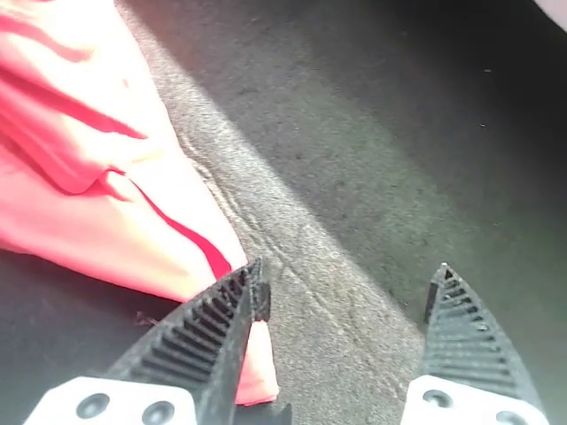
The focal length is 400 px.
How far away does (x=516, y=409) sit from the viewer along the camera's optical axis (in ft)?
0.234

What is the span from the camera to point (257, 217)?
0.981 feet

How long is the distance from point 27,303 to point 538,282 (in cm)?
36.5

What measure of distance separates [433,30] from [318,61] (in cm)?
10.1

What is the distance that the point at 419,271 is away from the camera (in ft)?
0.970

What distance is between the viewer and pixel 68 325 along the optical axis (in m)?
0.279

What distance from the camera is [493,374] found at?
0.083 meters

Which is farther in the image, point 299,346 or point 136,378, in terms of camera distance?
point 299,346

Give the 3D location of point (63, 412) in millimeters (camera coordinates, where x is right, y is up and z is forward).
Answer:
(-38, -36, 71)

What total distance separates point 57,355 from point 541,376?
1.104ft

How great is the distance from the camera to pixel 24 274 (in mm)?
284

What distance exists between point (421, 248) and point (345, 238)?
0.057 meters

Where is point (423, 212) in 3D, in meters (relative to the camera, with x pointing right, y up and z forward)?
(0.108, -0.004, 0.305)

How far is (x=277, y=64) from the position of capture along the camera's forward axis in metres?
0.323

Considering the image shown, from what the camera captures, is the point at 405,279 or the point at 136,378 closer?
the point at 136,378

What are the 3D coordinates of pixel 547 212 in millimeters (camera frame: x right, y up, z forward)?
(203, -4, 307)

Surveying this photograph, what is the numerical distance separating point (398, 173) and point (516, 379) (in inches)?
9.48

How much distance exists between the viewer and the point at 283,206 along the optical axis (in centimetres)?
30.1

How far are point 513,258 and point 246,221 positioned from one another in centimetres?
19.9

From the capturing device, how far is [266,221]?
0.980 ft

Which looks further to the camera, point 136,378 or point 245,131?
point 245,131
